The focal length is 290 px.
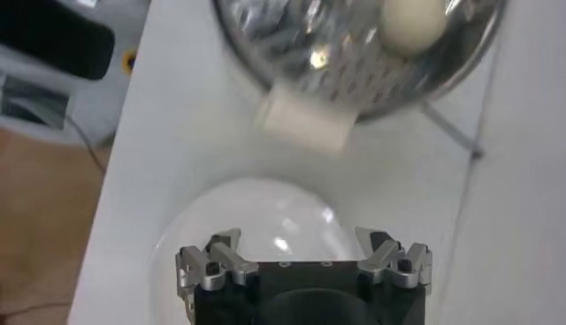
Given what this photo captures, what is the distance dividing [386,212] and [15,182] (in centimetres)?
127.6

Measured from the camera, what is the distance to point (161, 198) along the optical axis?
0.436m

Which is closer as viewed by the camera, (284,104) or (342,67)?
(284,104)

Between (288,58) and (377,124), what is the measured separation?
24.2 cm

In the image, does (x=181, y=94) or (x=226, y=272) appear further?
(x=181, y=94)

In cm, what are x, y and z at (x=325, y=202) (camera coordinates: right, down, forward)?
(6.7, 5.7, 48.4)

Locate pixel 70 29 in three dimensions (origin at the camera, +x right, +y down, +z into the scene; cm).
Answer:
(-60.2, -38.8, 80.7)

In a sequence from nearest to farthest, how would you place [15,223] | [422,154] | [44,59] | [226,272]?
[226,272] < [422,154] < [44,59] < [15,223]

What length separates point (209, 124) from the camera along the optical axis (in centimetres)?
44.8

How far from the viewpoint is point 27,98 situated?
0.839 meters

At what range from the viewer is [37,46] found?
78.8cm

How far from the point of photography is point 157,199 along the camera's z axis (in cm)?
43.5

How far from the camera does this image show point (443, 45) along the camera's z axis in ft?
1.050

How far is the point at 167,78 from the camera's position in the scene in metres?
0.437

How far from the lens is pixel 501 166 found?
0.545 metres

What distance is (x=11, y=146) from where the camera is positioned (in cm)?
104.3

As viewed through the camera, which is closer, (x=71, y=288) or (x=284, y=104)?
(x=284, y=104)

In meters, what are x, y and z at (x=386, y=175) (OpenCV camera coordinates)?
(0.176, 0.013, 0.504)

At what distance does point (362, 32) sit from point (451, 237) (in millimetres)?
404

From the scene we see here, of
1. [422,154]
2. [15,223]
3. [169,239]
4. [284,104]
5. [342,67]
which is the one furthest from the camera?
[15,223]

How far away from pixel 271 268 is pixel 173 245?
12.57 inches

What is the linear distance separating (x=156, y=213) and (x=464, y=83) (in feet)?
1.891

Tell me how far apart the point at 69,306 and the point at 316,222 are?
3.742 feet
